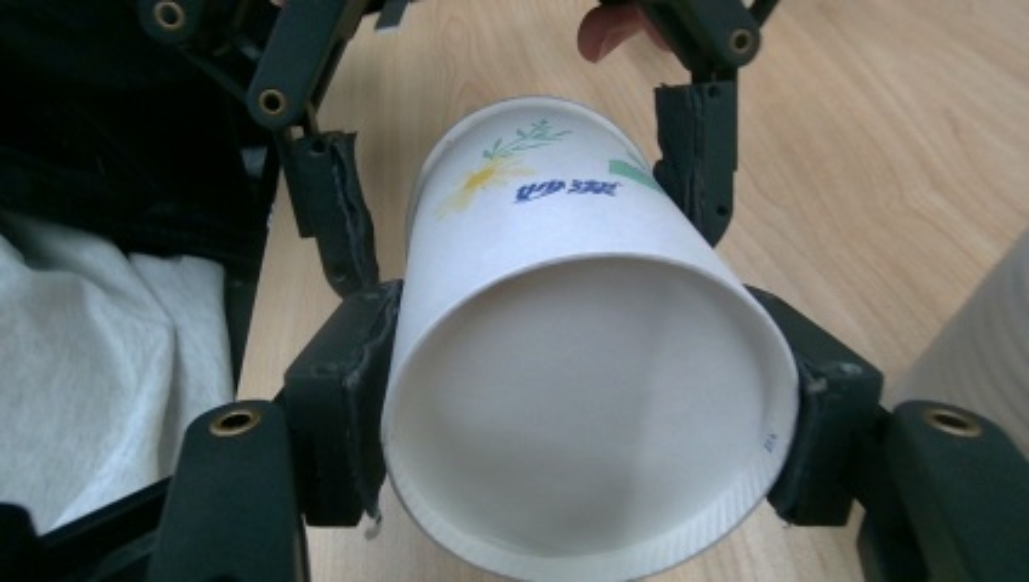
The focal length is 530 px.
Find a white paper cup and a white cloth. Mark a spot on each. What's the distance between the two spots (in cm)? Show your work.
White paper cup: pixel (590, 413), depth ≈ 7.0 cm
White cloth: pixel (115, 369), depth ≈ 24.5 cm
Offset in the image plane ≈ 19.8 cm
Depth offset = 24.5 − 7.0 = 17.5 cm
Distance = √(offset in the image plane² + depth offset²) = √(19.8² + 17.5²) = 26.4 cm
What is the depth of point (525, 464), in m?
0.073
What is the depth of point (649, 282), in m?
0.065
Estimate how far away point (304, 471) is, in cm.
7.1
